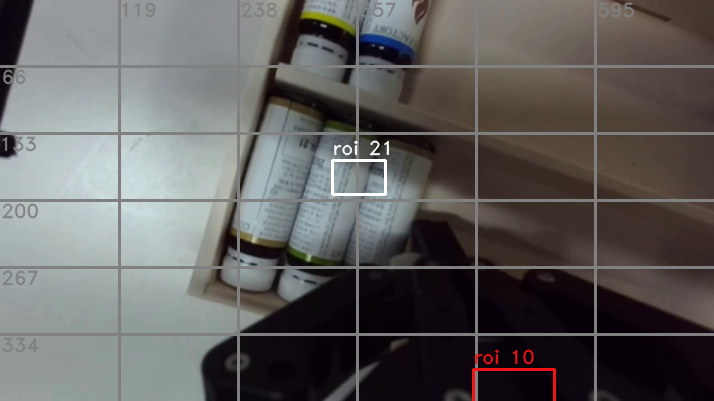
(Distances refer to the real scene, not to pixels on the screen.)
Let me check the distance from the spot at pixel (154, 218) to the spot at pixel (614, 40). ~22 cm
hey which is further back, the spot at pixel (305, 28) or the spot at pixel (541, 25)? The spot at pixel (541, 25)
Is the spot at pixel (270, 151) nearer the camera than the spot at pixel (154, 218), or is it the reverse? The spot at pixel (270, 151)
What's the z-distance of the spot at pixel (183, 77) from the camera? ~17 cm
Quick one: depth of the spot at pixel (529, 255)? ~19 cm
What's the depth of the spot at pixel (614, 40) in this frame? ~19 cm
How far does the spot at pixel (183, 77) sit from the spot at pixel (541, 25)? ~16 cm
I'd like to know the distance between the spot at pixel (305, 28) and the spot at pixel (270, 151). ~5 cm
